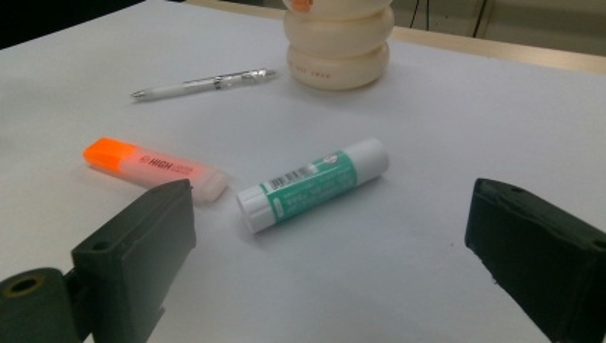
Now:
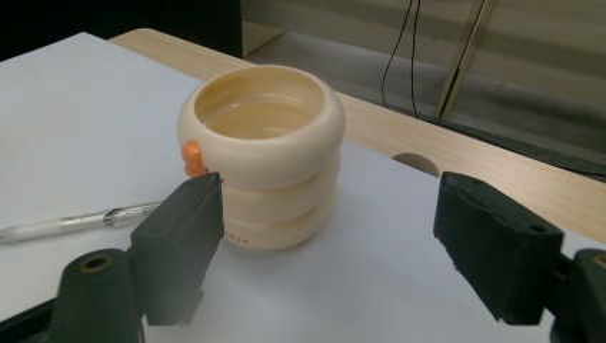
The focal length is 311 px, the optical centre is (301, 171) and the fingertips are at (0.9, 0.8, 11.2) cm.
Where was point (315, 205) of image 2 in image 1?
[378, 45]
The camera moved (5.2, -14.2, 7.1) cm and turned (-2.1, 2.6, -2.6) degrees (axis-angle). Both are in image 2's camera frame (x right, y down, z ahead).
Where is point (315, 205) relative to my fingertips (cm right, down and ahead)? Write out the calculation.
Same point in image 1: (378, 45)
Lens distortion: small
Corrected for the turn = (378, 45) rotated by (2.1, -2.6, 2.6) degrees = (370, 36)
Disparity in y = 36 - 205 = -169 px
Pixels from centre = 36 - 171 = -135 px
Depth = (focal length * move down - pixels from centre * move ahead) / disparity = (311 * (-14.2) - (-135) * 7.1) / (-169) = (-4416.2 - (-958.5)) / (-169) = -3457.7 / (-169) = 20.5 cm
Right of the camera = (x - centre x) * depth / focal length = (315 - 301) * 20.5 / 311 = 0.9 cm
Down from the camera = (y - centre y) * depth / focal length = (205 - 171) * 20.5 / 311 = 2.2 cm
Offset = (right, down, depth) - fingertips = (0.9, 2.2, 20.5) - (0.9, 0.8, 11.2) = (0.0, 1.4, 9.3) cm
Between the fingers? no
